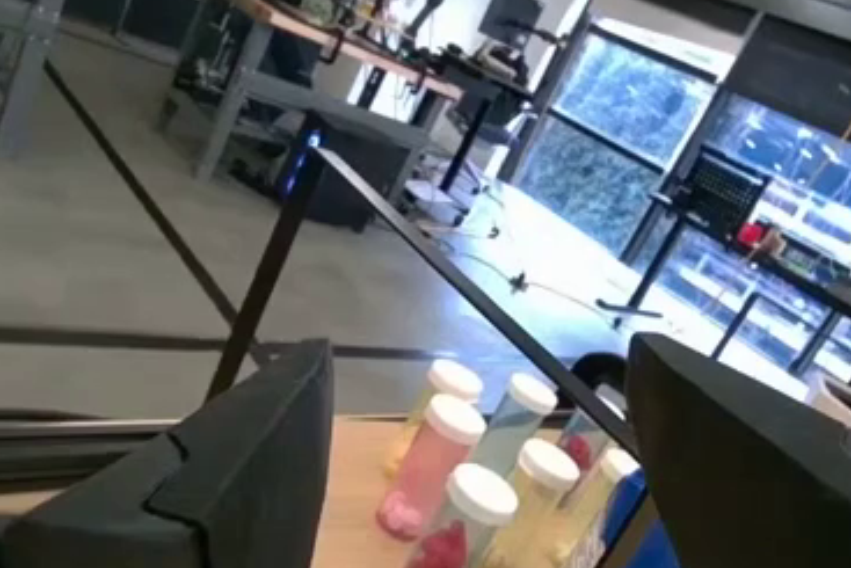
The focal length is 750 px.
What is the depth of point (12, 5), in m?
2.531
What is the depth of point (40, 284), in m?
2.088
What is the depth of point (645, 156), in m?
4.870
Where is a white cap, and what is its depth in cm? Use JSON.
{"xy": [483, 497], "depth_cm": 27.4}
